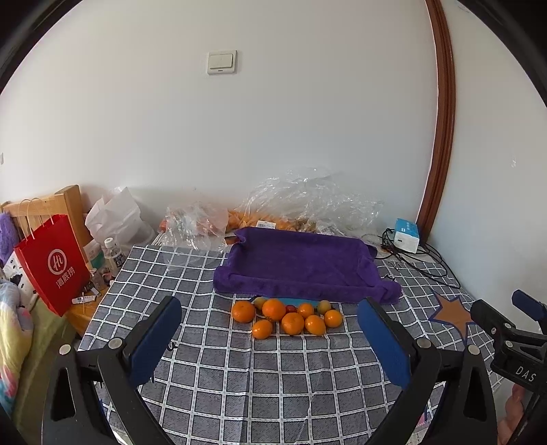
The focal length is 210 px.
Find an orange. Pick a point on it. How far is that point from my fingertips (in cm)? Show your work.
Where the fingertips would meet: pixel (269, 292), depth ≈ 13.1 cm
Orange: pixel (293, 322), depth ≈ 32.9 cm
Forward = object depth - fingertip depth = 32.9 - 13.1 = 19.8 cm
Right of the fingertips ≈ 3.9 cm
Down from the fingertips ≈ 10.5 cm
Straight-line distance = √(forward² + right² + down²) = √(19.8² + 3.9² + 10.5²) = 22.7 cm
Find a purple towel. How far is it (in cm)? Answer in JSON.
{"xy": [268, 263], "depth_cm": 49.6}
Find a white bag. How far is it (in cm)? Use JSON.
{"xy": [115, 215], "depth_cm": 51.2}
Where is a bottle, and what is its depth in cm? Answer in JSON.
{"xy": [115, 257], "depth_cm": 47.0}
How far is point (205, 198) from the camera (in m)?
0.68
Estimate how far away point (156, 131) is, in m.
0.55
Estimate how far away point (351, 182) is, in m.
0.66
